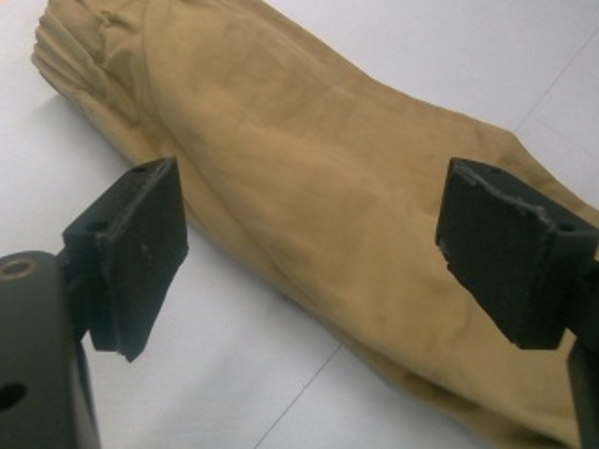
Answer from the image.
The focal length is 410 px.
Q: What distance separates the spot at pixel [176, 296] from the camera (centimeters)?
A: 17 cm
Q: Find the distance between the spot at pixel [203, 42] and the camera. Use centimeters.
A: 19 cm
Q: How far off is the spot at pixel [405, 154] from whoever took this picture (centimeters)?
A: 24 cm
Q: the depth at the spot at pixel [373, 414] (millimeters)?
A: 165 mm
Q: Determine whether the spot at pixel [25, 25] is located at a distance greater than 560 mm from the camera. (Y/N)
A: N
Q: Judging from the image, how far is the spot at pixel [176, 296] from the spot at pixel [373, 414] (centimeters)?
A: 10 cm
